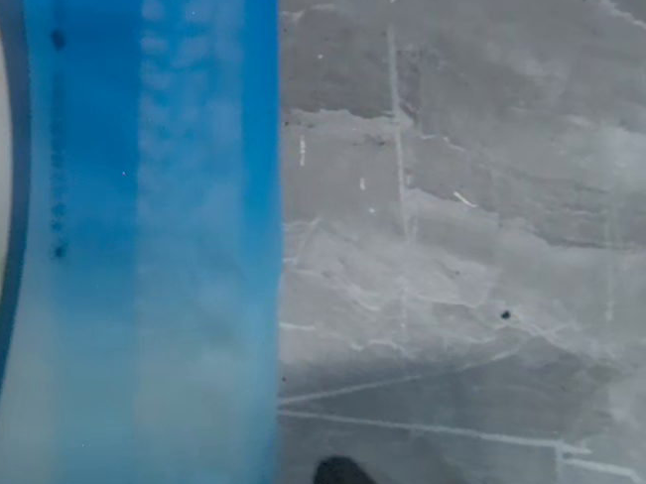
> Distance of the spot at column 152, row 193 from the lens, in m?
Maybe 0.08 metres.
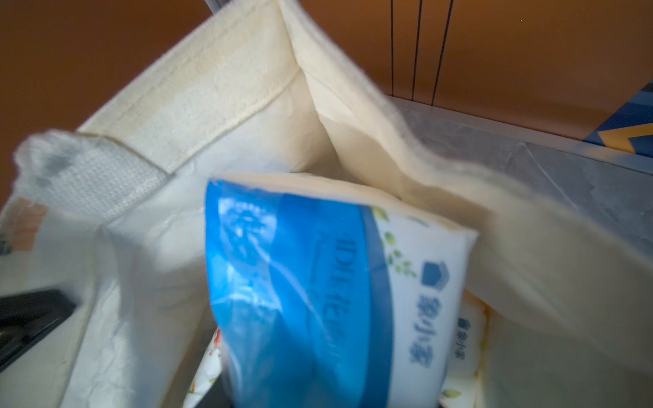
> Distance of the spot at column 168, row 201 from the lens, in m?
Maybe 0.12 metres.
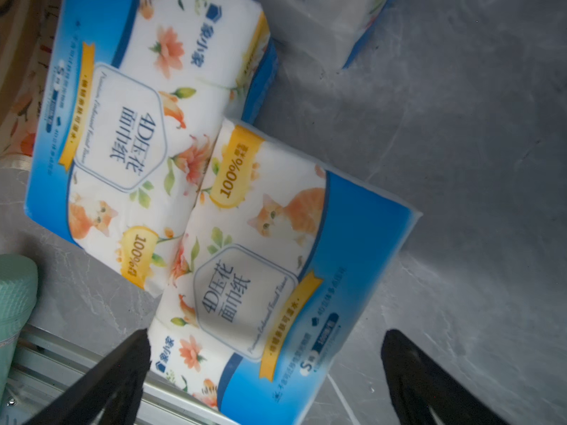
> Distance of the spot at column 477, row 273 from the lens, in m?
Maybe 0.16 metres.
